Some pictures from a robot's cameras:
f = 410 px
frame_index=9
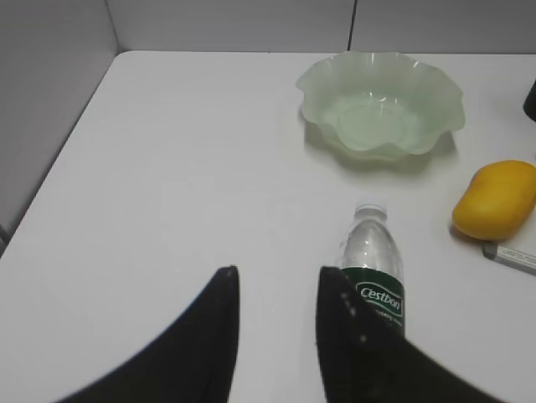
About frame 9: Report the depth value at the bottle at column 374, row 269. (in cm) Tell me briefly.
It's roughly 35.2 centimetres from the lens.
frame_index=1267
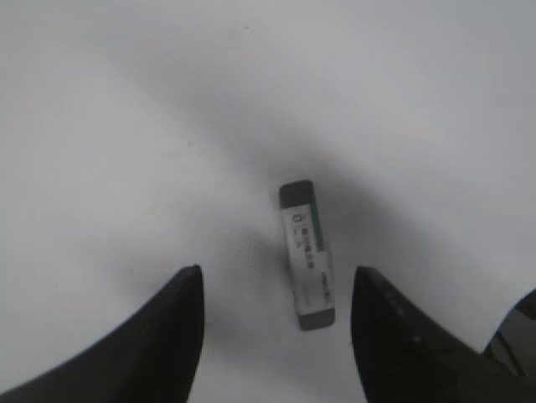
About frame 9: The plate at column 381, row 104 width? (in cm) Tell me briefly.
Somewhere near 19.8 centimetres.
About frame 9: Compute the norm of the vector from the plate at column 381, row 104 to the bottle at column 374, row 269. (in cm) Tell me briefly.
They're about 31.3 centimetres apart.
